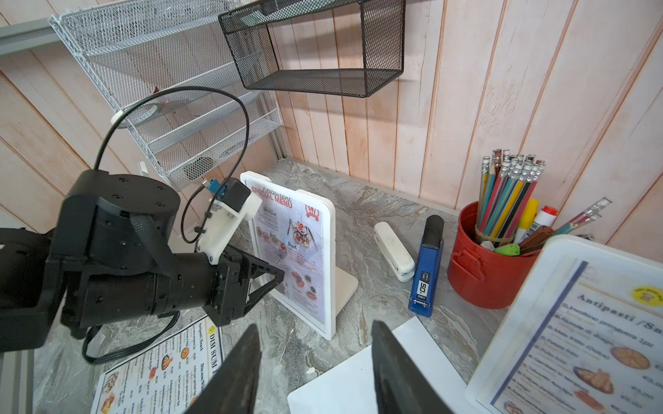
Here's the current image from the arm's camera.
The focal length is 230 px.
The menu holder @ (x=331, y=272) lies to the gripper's right.
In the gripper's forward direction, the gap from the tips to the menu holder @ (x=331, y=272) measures one hundred sixty-seven millimetres.
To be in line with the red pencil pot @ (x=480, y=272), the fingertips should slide two hundred ten millimetres right.
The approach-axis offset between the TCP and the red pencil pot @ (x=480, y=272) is one hundred seventy-one millimetres.
